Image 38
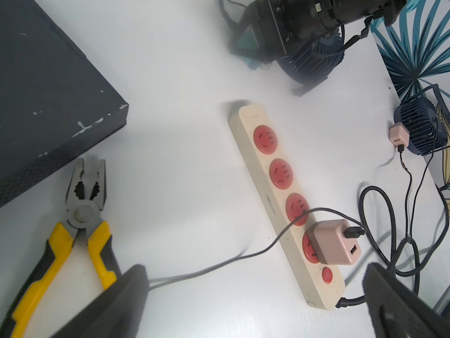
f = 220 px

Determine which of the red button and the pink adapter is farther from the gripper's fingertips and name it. the red button
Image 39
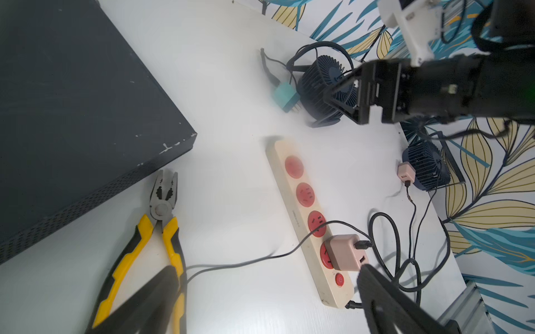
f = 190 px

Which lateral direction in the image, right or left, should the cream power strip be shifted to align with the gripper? left
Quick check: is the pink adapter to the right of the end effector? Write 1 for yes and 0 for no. 1
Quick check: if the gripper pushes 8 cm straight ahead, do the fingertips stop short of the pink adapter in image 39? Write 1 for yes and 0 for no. 1
